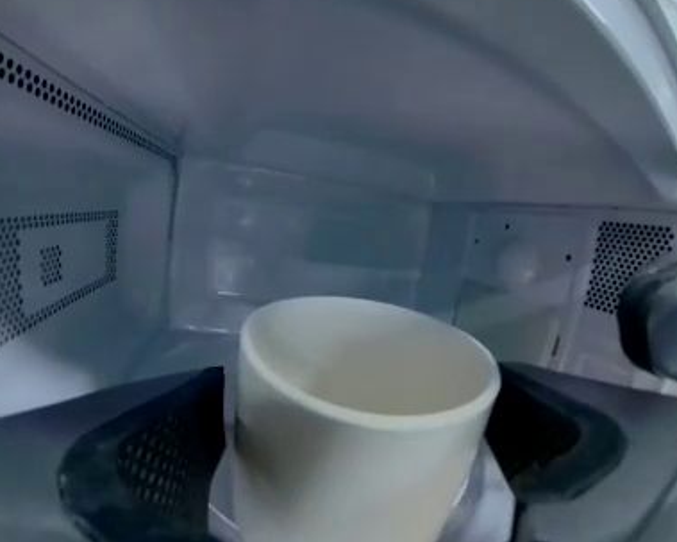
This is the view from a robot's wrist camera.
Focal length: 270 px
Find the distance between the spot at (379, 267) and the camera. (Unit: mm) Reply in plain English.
Seen from the camera, the spot at (379, 267) lies at a depth of 318 mm.
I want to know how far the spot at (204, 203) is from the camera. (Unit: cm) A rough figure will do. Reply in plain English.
The depth of the spot at (204, 203) is 26 cm.
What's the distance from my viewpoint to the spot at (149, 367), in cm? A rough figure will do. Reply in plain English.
The camera is separated from the spot at (149, 367) by 21 cm.
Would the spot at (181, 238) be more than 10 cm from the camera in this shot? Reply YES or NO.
YES.
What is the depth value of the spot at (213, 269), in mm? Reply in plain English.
Relative to the camera, the spot at (213, 269) sits at a depth of 279 mm.
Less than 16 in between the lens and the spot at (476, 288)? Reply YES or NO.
YES.
